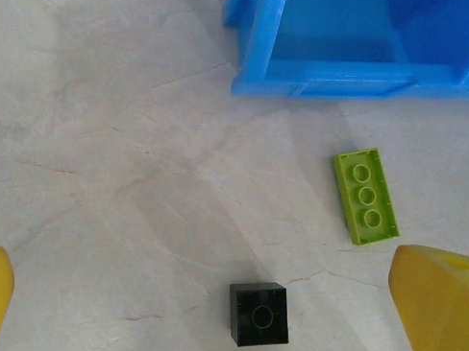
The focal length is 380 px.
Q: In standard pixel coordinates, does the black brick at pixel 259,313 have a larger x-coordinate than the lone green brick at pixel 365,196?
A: no
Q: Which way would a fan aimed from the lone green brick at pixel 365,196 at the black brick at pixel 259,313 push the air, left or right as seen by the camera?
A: left
